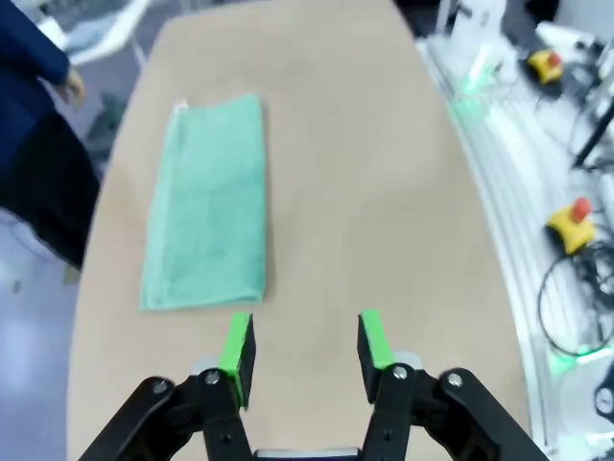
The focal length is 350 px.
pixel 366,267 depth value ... 43 centimeters.
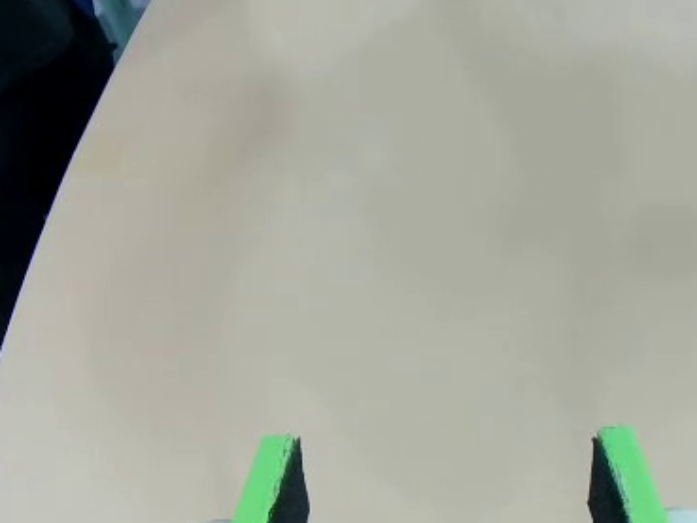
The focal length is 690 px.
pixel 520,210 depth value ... 41 centimeters.
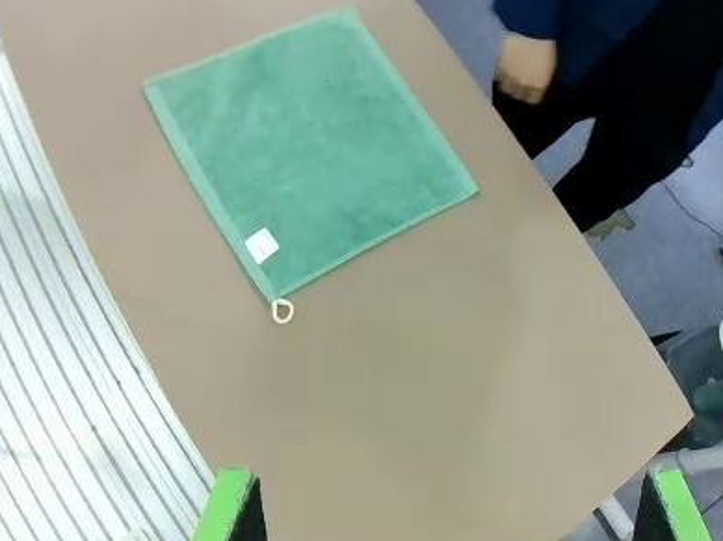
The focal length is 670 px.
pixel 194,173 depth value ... 83 centimeters.
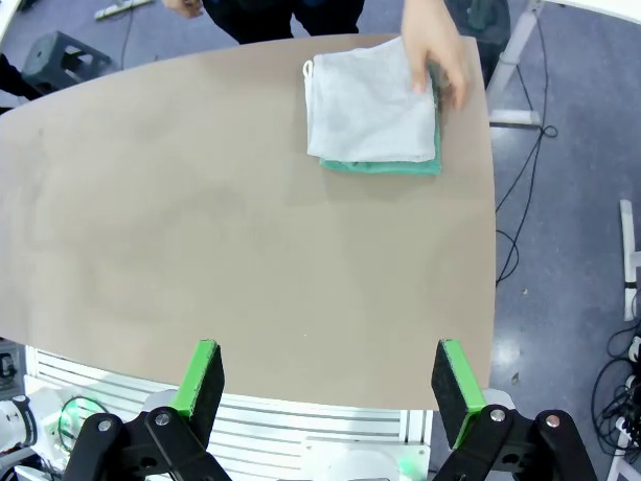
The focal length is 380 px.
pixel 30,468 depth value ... 73 centimeters.
